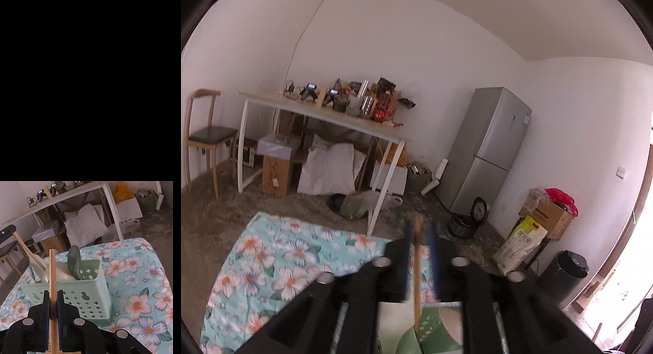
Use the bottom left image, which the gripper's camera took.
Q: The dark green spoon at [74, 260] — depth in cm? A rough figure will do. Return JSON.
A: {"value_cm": 25}
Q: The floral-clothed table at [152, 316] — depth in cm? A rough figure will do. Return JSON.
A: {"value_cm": 26}
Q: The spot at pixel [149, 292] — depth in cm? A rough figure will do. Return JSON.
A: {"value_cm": 31}
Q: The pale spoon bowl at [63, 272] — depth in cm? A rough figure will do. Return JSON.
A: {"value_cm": 26}
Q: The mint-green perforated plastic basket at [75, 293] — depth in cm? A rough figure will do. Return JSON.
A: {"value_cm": 25}
